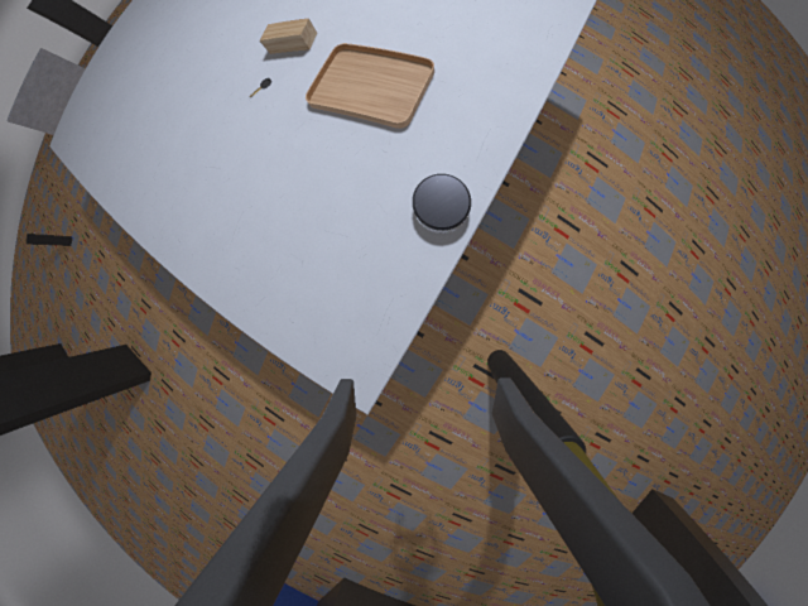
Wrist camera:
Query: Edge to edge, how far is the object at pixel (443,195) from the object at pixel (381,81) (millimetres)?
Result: 106 mm
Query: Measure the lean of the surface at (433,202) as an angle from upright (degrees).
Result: 90 degrees
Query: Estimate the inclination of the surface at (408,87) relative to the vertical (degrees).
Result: 90 degrees
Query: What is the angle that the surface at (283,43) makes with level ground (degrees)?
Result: 88 degrees
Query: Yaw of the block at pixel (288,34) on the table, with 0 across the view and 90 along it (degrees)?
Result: 12 degrees
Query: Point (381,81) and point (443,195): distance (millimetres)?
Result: 250 mm
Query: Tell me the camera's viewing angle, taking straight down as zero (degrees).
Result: 8 degrees
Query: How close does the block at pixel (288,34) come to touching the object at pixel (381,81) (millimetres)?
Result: 64 mm
